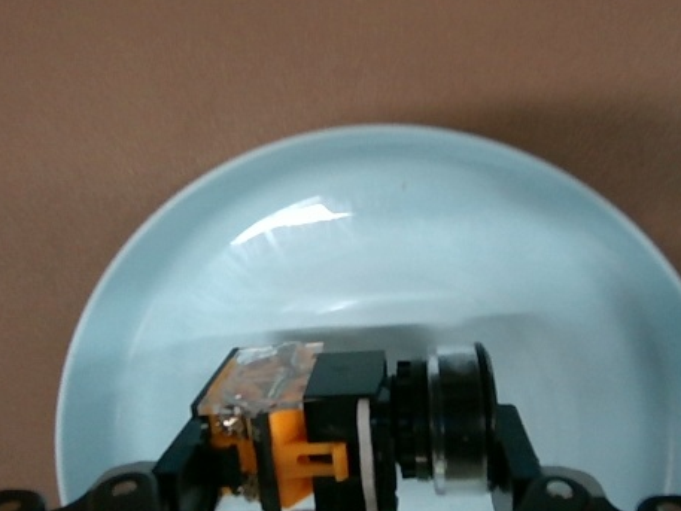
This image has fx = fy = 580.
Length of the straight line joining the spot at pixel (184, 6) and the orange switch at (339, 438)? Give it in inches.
5.1in
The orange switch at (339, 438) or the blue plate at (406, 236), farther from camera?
The blue plate
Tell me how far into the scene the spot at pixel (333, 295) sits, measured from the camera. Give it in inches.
6.7in
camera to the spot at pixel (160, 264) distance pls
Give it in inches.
6.6in
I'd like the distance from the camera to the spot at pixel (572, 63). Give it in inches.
6.1in
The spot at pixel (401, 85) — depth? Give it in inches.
6.4in
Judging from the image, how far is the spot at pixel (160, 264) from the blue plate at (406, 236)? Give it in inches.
2.7in
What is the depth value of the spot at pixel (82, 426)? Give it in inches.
6.8in
